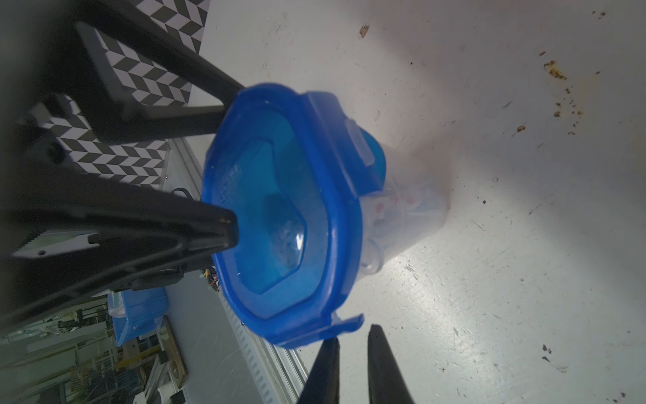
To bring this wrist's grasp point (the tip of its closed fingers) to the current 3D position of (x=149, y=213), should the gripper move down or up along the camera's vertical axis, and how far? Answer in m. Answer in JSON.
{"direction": "up", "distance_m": 0.050}

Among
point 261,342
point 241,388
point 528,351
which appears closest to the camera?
point 528,351

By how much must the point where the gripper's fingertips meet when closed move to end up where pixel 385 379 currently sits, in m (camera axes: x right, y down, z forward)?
(0.012, -0.006, -0.030)

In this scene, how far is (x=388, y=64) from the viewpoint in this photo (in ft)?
0.667

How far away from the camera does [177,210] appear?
2.57 inches

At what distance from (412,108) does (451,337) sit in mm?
179

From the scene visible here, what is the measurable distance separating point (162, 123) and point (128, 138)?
19mm

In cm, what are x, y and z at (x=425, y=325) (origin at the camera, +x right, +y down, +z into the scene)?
(7.2, 9.1, 19.4)

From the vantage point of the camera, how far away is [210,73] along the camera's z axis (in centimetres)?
9.2

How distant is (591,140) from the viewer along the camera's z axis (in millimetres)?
132

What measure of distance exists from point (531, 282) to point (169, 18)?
0.612 m

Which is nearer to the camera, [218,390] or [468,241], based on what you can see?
[468,241]

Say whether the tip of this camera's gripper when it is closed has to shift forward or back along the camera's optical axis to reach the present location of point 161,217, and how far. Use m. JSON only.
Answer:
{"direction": "back", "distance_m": 0.032}

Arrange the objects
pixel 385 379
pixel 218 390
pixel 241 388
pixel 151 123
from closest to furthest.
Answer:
pixel 385 379, pixel 151 123, pixel 241 388, pixel 218 390

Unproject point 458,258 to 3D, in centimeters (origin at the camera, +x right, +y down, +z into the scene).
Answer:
(9.2, 3.4, 17.6)

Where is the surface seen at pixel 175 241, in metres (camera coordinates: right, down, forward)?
(-0.053, 0.009, 0.072)

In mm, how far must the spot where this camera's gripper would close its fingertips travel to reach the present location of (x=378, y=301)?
132

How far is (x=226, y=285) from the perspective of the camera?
10.4 centimetres

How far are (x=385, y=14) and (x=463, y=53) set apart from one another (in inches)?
3.24

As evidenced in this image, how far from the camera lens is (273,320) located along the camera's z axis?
8.6 centimetres

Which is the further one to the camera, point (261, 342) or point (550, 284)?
point (261, 342)

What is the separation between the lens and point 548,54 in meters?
0.141

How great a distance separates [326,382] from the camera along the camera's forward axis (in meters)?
0.065

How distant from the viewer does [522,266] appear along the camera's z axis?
15.3cm

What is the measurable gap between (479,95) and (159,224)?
20.0cm

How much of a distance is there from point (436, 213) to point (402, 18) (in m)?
0.160
